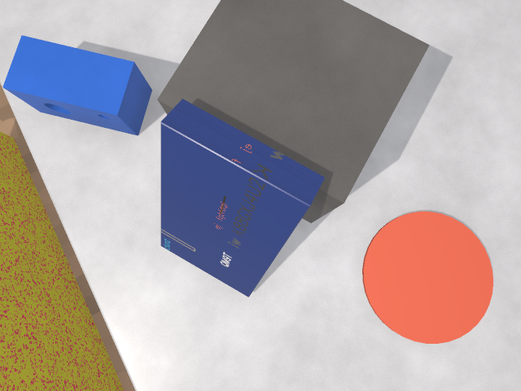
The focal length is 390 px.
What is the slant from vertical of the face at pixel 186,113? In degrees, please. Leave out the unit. 65
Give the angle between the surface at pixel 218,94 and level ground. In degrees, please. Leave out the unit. 0
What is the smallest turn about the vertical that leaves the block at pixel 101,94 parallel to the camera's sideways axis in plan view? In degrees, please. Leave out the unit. 14
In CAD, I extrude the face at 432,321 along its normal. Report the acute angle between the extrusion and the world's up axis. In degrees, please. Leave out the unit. 0
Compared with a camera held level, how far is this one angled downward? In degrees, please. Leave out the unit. 81
